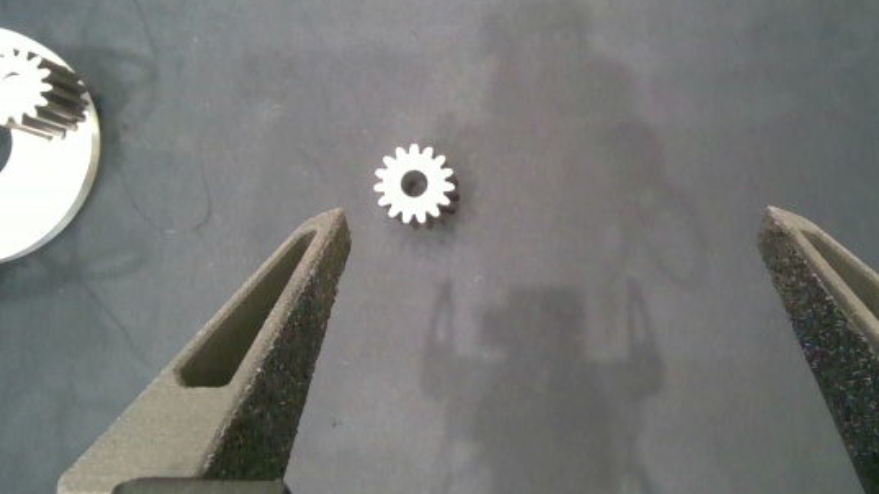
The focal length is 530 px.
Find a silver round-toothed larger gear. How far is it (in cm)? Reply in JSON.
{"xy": [416, 185], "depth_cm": 29.4}
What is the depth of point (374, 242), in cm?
30.2
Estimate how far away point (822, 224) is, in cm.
29.9
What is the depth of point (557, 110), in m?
0.306
